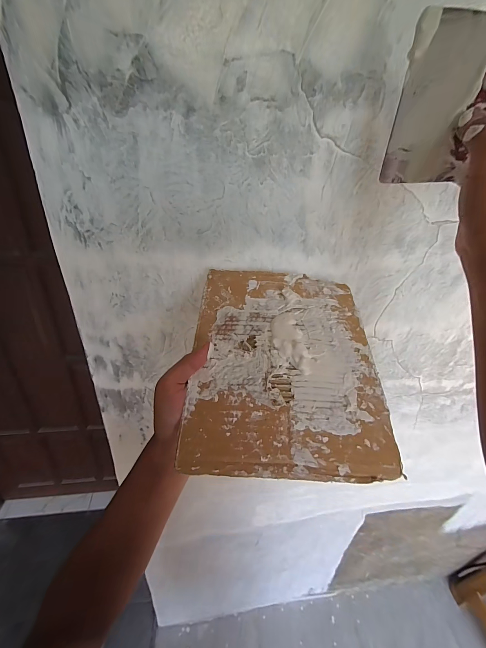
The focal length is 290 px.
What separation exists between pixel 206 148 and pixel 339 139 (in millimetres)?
153

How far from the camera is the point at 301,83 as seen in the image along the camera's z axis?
29.7 centimetres

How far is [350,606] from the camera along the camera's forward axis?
3.833ft

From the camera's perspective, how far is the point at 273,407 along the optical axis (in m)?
0.261

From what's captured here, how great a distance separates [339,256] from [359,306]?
9.5 cm

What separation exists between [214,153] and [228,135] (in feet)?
0.075

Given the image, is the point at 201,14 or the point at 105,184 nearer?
the point at 201,14

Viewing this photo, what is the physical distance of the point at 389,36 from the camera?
0.934 ft

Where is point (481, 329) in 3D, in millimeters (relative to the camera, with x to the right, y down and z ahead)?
(209, 5, 251)

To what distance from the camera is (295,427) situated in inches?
9.88

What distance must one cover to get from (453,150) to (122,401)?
1.818 feet

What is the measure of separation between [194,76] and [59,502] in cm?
188.8

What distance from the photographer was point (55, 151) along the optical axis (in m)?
0.301

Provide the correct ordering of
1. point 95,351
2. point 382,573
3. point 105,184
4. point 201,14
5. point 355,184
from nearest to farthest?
point 201,14, point 105,184, point 355,184, point 95,351, point 382,573

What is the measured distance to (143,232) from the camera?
35.8 centimetres

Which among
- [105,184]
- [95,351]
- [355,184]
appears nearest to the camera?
[105,184]

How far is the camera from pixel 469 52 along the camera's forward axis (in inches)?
8.69

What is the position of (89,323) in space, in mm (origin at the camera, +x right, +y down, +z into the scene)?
(-222, 0, 412)

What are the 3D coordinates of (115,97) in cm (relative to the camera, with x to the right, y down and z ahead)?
(-12.7, -22.5, 28.4)

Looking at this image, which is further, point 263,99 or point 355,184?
point 355,184

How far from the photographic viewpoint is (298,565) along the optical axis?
1.007m

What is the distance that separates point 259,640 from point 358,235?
1.488 metres

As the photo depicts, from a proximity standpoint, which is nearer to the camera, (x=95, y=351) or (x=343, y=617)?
(x=95, y=351)
